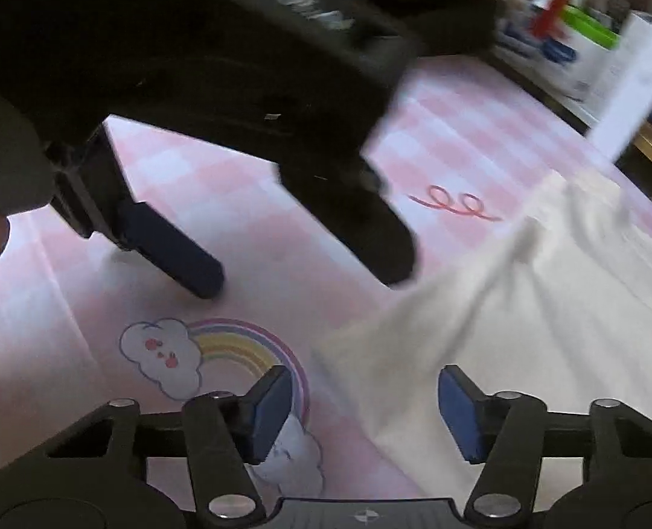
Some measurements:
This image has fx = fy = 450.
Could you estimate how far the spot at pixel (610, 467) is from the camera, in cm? 6 centimetres
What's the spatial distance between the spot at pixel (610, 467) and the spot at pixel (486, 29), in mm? 533 millimetres
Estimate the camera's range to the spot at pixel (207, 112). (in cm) 8 centimetres
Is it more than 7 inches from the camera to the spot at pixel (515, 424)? no
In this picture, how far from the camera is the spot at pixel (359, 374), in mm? 190 millimetres
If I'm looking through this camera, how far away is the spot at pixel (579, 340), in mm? 231 millimetres
